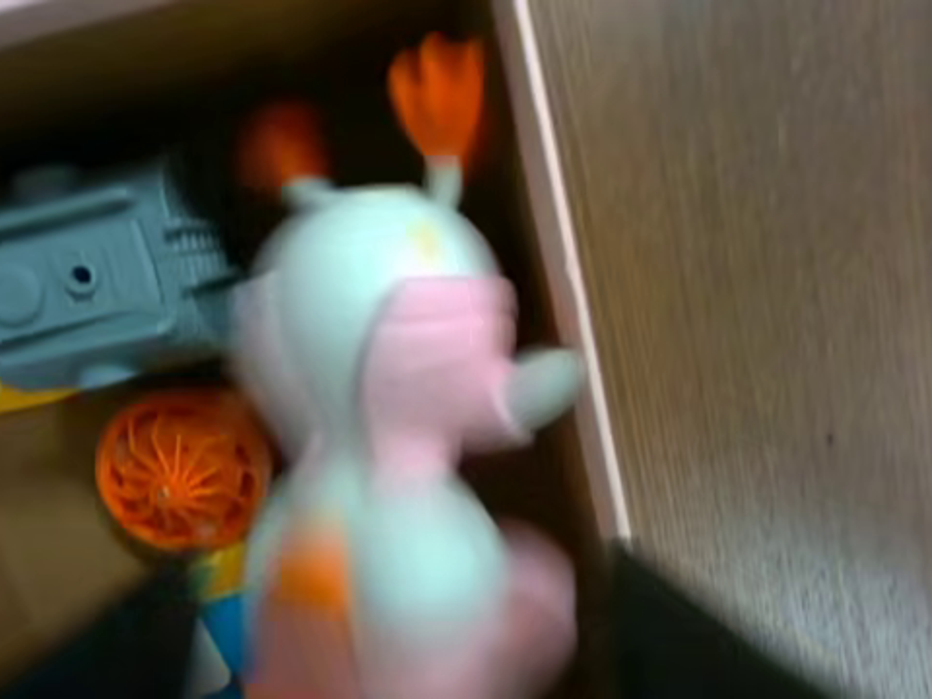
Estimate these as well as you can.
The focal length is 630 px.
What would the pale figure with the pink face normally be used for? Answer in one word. Play
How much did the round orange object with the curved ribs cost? I can't tell its price from the photo.
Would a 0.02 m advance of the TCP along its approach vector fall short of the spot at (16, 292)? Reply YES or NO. YES
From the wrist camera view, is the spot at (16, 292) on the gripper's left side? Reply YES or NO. YES
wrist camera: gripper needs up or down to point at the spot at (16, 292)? up
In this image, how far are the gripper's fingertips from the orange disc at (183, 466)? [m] 0.107 m
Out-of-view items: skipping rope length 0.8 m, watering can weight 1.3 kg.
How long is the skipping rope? 0.8 m
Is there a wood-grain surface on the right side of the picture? Yes, a brown wood-grain surface fills the right side.
